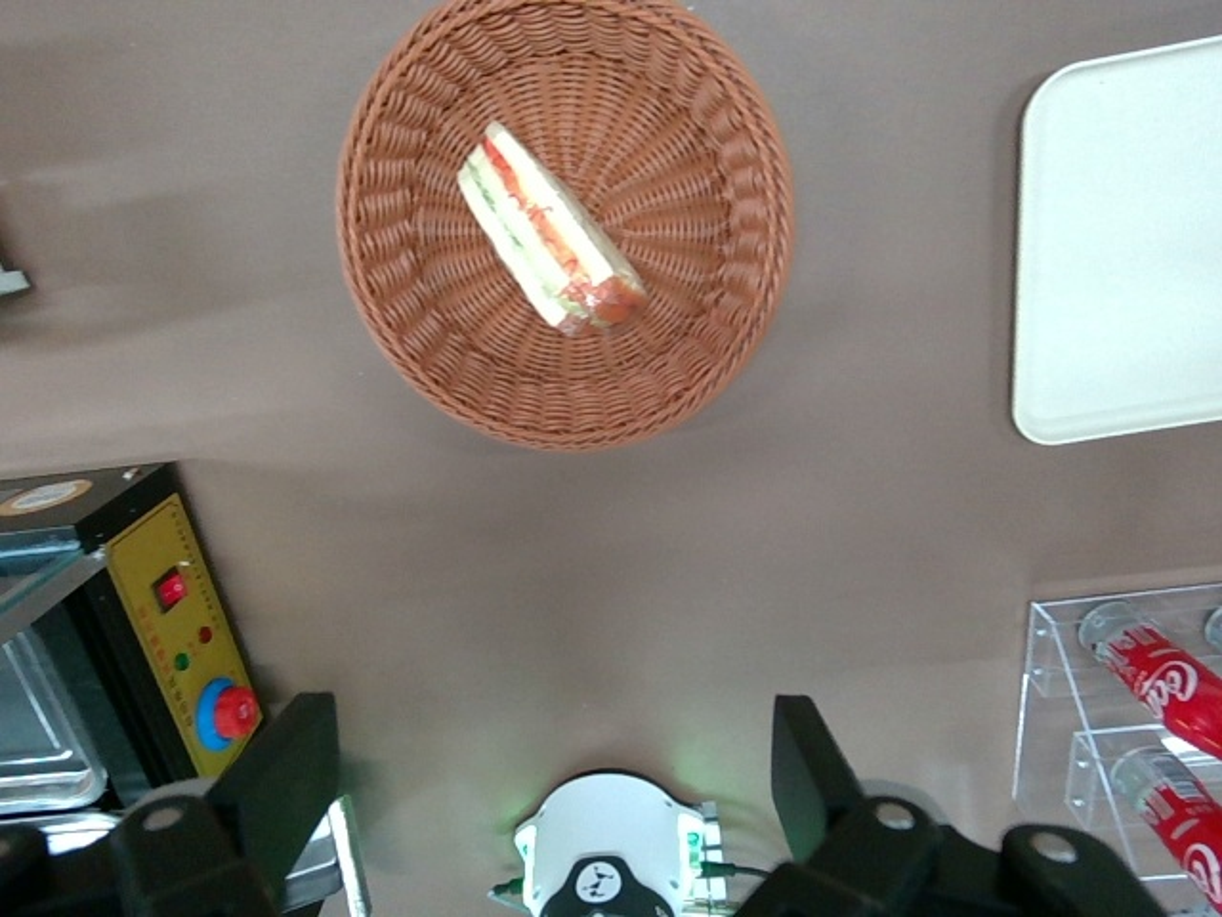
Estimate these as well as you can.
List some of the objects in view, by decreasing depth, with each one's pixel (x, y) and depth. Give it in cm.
- clear acrylic rack: [1077, 719], 68.5 cm
- red coca-cola bottle: [1154, 782], 58.1 cm
- red coca-cola bottle: [1184, 696], 54.1 cm
- white tray: [1119, 287], 53.5 cm
- brown wicker basket: [648, 115], 48.4 cm
- wrapped sandwich: [558, 256], 42.3 cm

